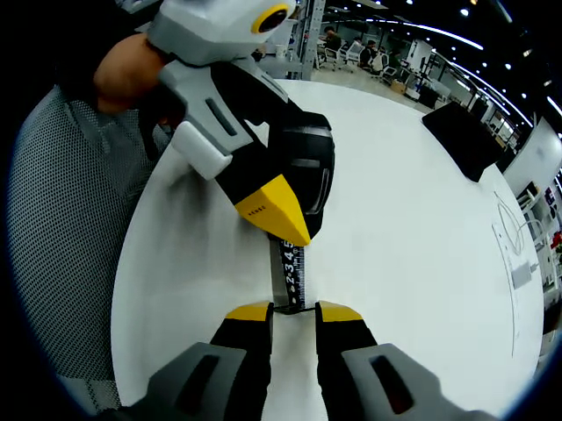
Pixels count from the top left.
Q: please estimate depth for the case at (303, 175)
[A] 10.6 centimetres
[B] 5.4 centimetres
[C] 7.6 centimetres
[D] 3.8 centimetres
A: A
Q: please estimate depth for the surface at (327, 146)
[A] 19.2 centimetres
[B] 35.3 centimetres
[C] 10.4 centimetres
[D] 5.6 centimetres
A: C
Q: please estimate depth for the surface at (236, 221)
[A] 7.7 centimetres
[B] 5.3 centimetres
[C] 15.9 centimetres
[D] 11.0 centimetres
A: C
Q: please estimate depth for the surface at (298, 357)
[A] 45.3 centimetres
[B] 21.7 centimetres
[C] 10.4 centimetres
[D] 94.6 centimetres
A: C
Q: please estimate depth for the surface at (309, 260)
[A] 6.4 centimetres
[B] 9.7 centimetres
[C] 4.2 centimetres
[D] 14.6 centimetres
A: D
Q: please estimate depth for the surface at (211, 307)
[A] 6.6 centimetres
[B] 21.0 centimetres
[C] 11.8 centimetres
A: C
